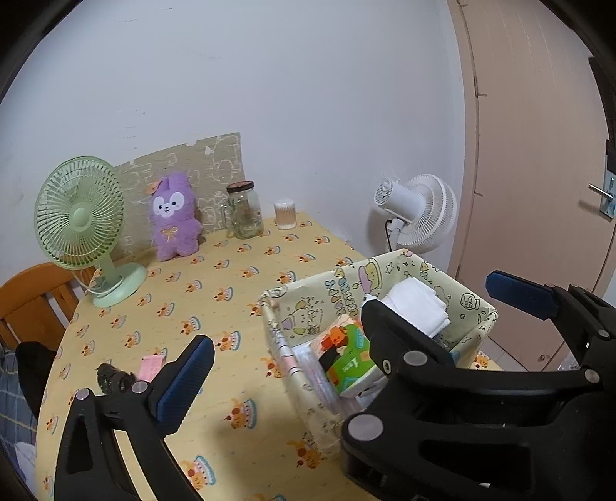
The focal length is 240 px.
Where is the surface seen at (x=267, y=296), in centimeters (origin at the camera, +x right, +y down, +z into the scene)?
(-4.2, 2.7, 22.9)

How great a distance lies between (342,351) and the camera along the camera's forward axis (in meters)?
0.213

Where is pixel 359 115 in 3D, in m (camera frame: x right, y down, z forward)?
(0.166, -0.525, 0.674)

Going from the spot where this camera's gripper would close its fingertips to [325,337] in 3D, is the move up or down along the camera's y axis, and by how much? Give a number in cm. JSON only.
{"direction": "down", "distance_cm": 3.5}

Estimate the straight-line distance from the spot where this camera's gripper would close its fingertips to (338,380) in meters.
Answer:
0.097

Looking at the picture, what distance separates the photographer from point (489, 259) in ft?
3.168

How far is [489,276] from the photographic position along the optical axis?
0.418ft

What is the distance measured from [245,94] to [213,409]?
715 mm

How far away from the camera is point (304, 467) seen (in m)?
0.163

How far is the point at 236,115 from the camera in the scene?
53.7 cm

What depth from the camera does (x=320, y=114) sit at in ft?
2.060

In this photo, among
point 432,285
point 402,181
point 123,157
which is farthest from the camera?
point 402,181

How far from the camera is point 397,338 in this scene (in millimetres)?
77

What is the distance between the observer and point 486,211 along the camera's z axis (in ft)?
2.965

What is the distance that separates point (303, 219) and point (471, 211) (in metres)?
0.911

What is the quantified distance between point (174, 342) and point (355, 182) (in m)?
0.741

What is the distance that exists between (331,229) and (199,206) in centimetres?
46.1

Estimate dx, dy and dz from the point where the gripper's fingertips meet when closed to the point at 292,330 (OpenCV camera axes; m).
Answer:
(-0.020, 0.034, 0.132)

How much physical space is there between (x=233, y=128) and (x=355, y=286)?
1.859ft

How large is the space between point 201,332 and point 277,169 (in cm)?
52.5

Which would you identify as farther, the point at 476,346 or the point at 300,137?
the point at 300,137

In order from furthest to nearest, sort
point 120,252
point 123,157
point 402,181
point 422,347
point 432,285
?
point 402,181
point 120,252
point 123,157
point 432,285
point 422,347

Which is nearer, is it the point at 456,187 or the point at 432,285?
the point at 432,285

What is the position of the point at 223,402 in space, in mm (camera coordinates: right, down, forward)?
(-99, 152, 227)

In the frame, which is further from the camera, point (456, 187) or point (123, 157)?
point (456, 187)

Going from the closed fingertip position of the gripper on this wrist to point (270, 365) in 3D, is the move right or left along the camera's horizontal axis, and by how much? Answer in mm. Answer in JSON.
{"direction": "left", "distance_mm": 49}

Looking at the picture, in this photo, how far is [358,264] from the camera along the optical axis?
0.880 feet
